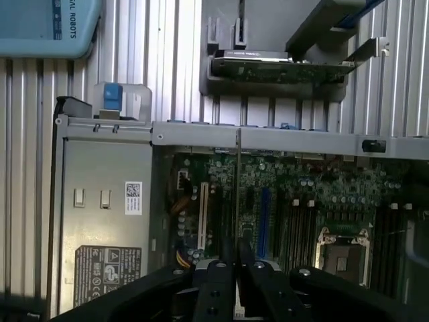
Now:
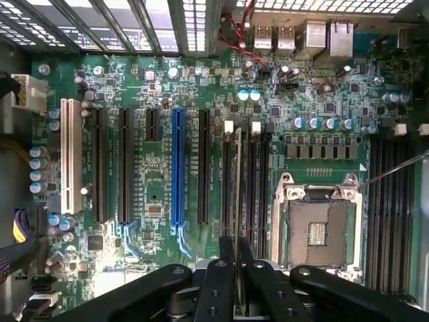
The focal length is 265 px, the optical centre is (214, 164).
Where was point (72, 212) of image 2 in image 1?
[203, 248]
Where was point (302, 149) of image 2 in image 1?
[336, 214]
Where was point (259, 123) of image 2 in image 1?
[313, 201]
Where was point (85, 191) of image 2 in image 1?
[210, 236]
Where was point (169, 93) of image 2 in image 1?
[259, 178]
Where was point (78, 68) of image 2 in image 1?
[206, 161]
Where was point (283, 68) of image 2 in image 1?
[328, 167]
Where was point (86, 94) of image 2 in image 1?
[211, 178]
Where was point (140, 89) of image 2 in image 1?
[242, 175]
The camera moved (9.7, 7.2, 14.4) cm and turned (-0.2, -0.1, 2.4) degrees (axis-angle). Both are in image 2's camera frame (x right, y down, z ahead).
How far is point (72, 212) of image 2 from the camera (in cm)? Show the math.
In image 1: (203, 248)
Lens distortion: small
Corrected for the turn = (203, 248) rotated by (0.2, 0.1, -2.4) degrees = (207, 247)
Shift in x = 207 − 72 = 135 px
Pixels from centre = 207 − 214 = -7 px
Depth = (focal length × move right − pixels from centre × move ahead) ÷ shift = (265 × 9.7 − (-7) × 14.4) ÷ 135 = (2570.5 − (-100.8)) ÷ 135 = 2671.3 ÷ 135 = 19.8 cm
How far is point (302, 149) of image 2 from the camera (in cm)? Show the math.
In image 1: (336, 214)
Lens distortion: small
Corrected for the turn = (336, 214) rotated by (0.2, 0.1, -2.4) degrees = (338, 208)
Shift in y = 208 − 149 = 59 px
Pixels from centre = 208 − 164 = 44 px
Depth = (focal length × move down − pixels from centre × move ahead) ÷ shift = (265 × 7.2 − 44 × 14.4) ÷ 59 = (1908 − 633.6) ÷ 59 = 1274.4 ÷ 59 = 21.6 cm
